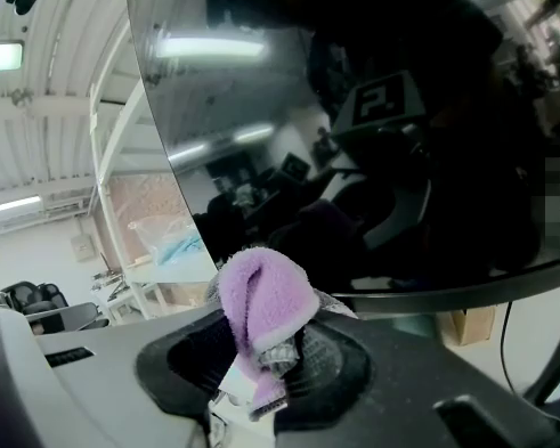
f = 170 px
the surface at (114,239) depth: 0.516 m.
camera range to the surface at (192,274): 0.285 m.
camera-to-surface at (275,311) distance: 0.082 m.
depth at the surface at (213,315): 0.079 m.
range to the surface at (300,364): 0.085 m.
